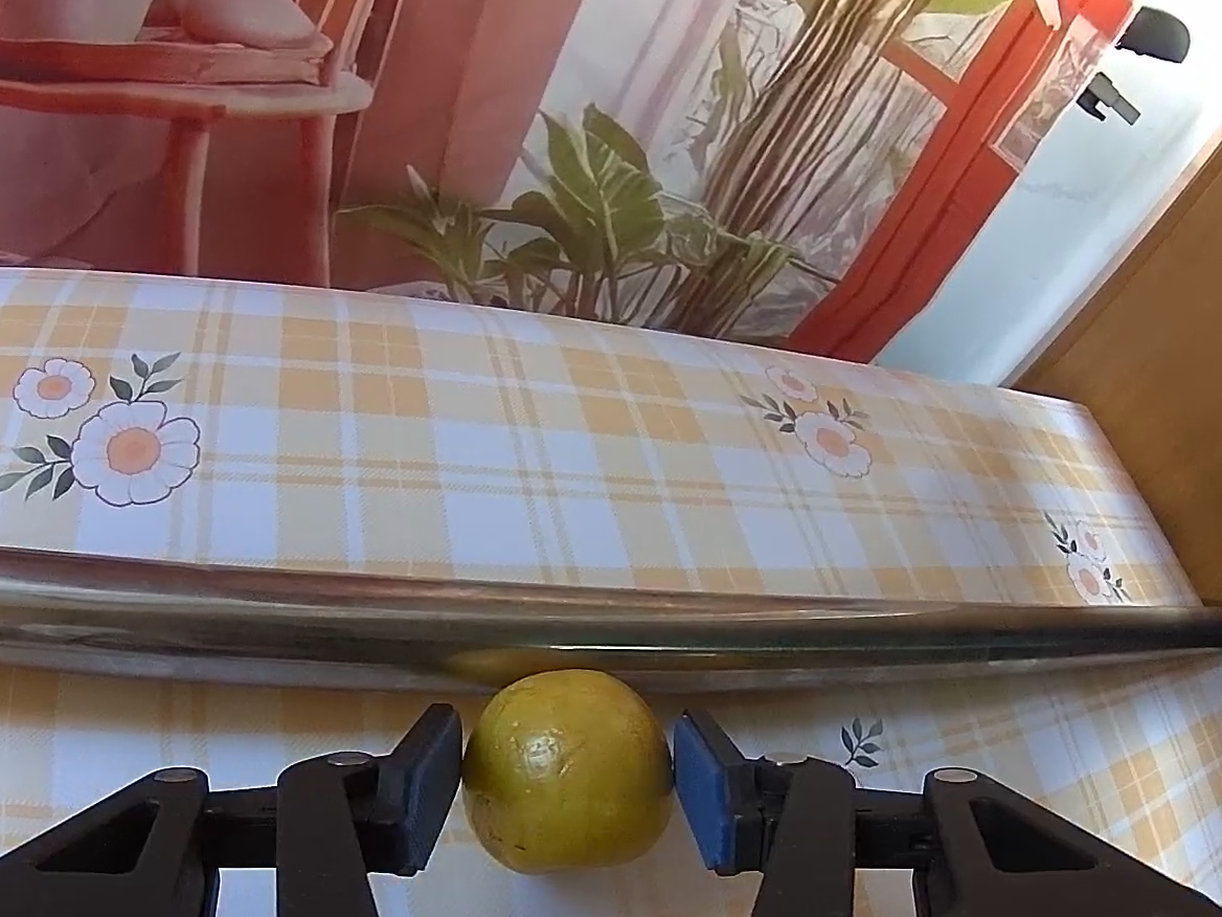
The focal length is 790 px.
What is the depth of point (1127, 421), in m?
0.48
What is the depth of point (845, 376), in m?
0.38
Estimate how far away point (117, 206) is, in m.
0.47
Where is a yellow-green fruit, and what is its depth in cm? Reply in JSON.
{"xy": [563, 763], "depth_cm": 13.9}
